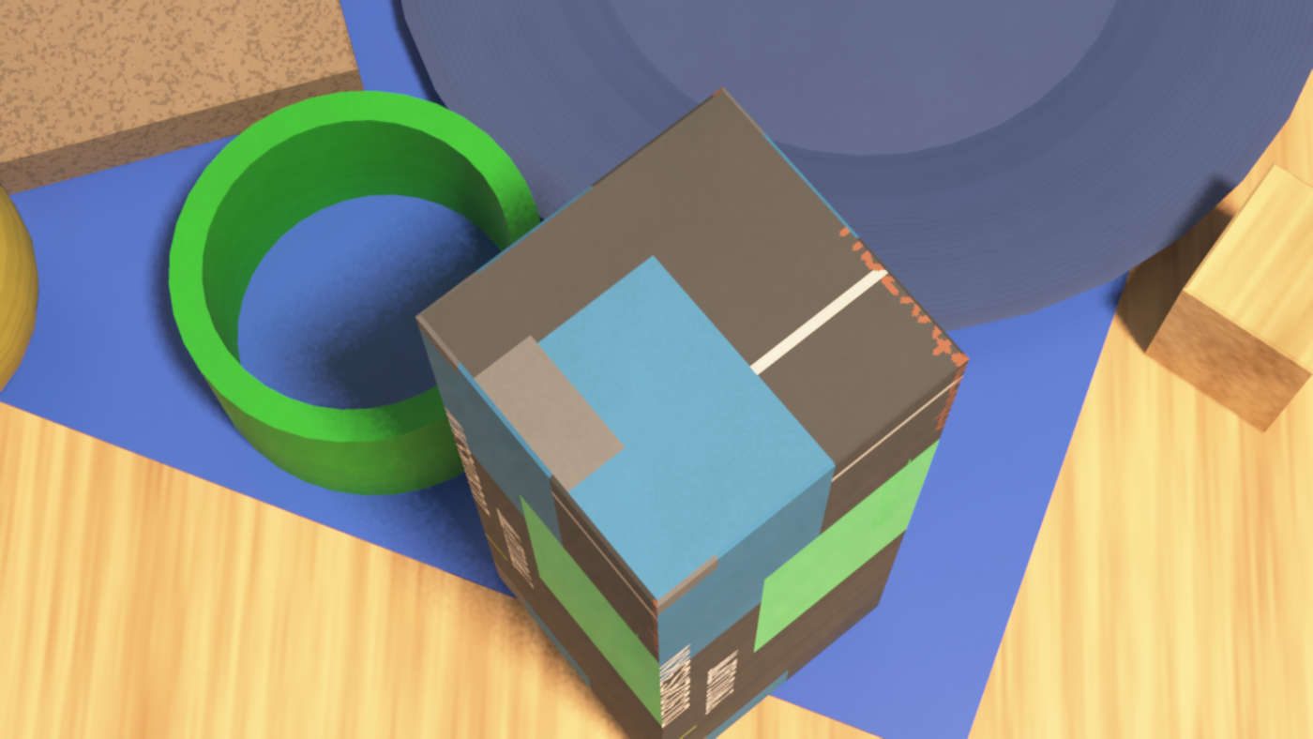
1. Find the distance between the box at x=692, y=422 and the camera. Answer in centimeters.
around 39cm
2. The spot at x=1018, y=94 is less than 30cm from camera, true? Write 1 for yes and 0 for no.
0
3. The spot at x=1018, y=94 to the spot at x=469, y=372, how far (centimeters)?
around 27cm
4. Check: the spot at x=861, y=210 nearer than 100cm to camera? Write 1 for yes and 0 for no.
1
